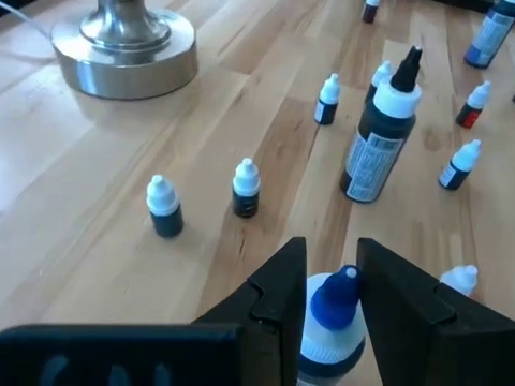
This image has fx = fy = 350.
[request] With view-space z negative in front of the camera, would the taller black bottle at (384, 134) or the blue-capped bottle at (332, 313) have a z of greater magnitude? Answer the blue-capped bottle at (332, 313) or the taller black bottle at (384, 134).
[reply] The taller black bottle.
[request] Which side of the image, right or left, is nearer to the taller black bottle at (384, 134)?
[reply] Right.
